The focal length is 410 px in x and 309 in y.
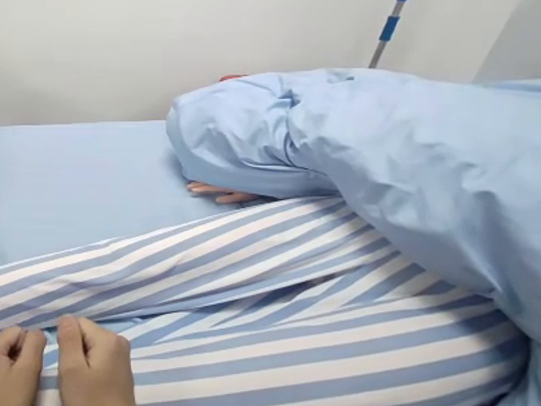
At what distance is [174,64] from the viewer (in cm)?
127.5

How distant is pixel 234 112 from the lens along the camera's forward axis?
2.279ft

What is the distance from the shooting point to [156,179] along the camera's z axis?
0.824 m

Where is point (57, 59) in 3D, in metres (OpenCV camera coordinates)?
(-0.693, -0.620, 1.177)

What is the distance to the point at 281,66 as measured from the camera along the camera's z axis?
1.466 meters

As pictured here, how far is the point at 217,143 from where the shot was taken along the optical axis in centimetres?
70.2

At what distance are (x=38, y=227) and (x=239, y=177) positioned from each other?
1.204 ft

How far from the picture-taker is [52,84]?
1.231 metres

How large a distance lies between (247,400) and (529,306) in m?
0.263

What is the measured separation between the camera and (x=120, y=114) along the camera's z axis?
4.712 feet

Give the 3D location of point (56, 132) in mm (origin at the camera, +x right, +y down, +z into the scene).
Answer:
(-508, -211, 903)

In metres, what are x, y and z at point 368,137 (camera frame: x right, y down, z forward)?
(0.115, -0.109, 0.548)

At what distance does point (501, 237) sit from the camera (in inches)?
18.17

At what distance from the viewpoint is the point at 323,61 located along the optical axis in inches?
58.92
